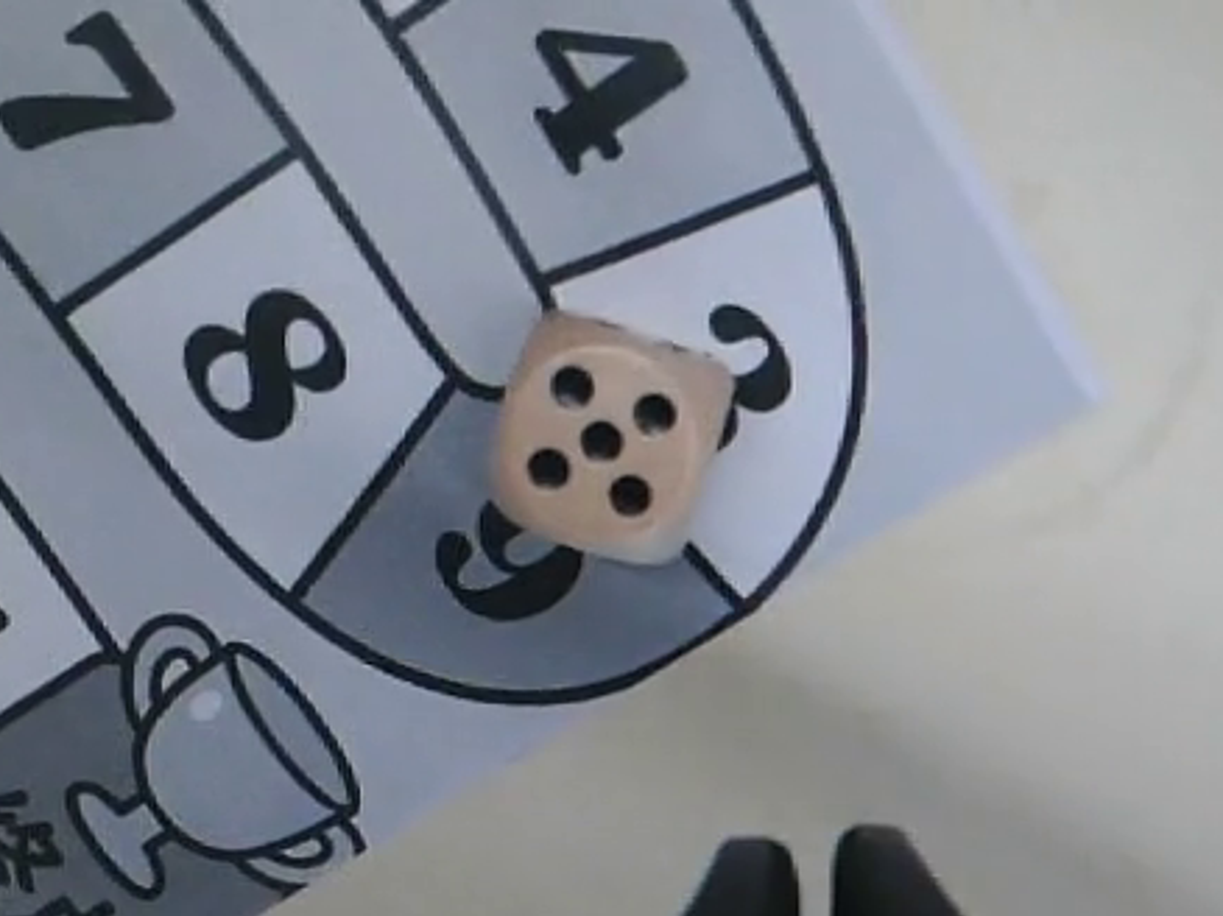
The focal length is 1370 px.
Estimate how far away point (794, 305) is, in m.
0.21
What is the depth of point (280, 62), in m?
0.20
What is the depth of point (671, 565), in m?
0.21
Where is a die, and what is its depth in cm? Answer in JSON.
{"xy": [610, 431], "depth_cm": 18.5}
